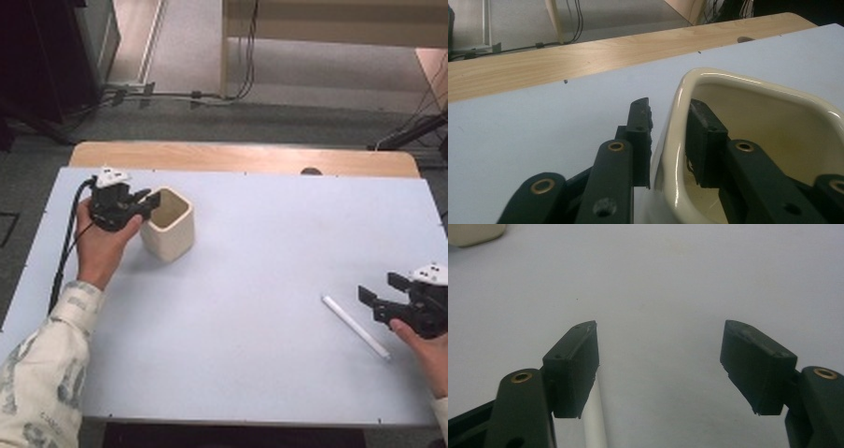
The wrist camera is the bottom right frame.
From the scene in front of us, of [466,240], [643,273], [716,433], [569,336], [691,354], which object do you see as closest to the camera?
[569,336]

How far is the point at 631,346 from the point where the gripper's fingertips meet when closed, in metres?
0.061

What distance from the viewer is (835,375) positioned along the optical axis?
0.065m

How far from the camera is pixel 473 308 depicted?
0.214m

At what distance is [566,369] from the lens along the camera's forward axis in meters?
0.069

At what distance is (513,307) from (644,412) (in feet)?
0.570

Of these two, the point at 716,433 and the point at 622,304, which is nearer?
the point at 716,433

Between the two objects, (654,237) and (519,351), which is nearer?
(519,351)

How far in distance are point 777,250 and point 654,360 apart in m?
0.184

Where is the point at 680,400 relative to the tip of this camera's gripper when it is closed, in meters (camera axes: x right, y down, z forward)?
(0.015, 0.038, 0.029)

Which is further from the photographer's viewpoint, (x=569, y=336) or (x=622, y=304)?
(x=622, y=304)

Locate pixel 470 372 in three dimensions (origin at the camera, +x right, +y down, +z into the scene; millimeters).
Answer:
(-147, 31, 169)

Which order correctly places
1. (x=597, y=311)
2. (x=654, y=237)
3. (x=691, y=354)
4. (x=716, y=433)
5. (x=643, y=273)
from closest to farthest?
(x=716, y=433), (x=691, y=354), (x=597, y=311), (x=643, y=273), (x=654, y=237)

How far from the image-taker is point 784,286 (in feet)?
0.621

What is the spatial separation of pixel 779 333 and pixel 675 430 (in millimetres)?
115

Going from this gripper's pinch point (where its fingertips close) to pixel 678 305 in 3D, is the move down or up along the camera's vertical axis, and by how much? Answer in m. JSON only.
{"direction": "up", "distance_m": 0.035}

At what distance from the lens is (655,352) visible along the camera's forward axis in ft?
0.539

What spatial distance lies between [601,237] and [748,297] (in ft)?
0.645

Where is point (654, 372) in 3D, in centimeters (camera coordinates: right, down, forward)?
(0.7, 2.8, 15.5)

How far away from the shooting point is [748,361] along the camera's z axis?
8.1 cm

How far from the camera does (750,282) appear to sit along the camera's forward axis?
0.196 m

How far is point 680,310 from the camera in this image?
186 mm

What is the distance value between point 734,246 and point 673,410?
194 mm

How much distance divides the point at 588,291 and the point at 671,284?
86mm

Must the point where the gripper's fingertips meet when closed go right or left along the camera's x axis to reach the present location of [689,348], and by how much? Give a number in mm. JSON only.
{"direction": "right", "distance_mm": 26}

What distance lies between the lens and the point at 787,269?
20.1 cm

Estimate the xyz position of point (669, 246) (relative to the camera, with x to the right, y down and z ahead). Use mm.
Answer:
(28, -105, 240)
